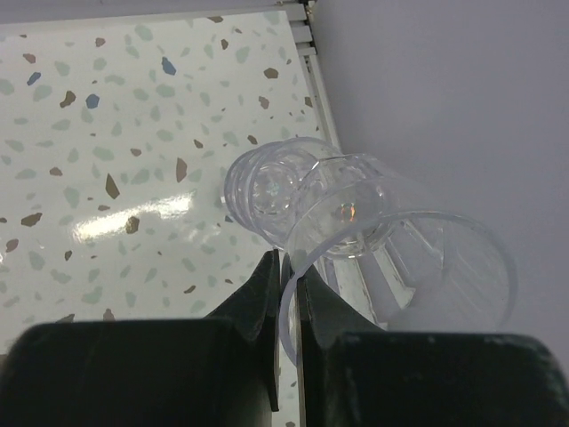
1. In this picture, how far from the camera is the spot at <413, 27>? Use a full sentence.
Measured from the camera, the spot at <413, 27> is 36.0 cm away.
2. What's the distance to the spot at <399, 149> from the camera position? Use a full sentence.
The photo places the spot at <399, 149> at a depth of 42.8 cm.
3. In three-dimensional space, how far apart are the spot at <413, 27> and the spot at <512, 400>? Use a full sentence.
Between the spot at <413, 27> and the spot at <512, 400>, the distance is 40.9 cm.
4. What is the distance between the camera and the spot at <512, 400>? Use a full sentence.
In camera coordinates, the spot at <512, 400> has a depth of 3.0 cm.
5. How far away does the spot at <544, 157> sit from the point where this was shot? Use a full sentence.
The distance between the lens and the spot at <544, 157> is 28.2 cm.
6. Need depth of the spot at <196, 70> from the camera. Use a full sentence.
The range from the camera to the spot at <196, 70> is 40.5 cm.
7. The spot at <147, 95> — depth? Use a full sentence.
Seen from the camera, the spot at <147, 95> lies at a depth of 38.4 cm.
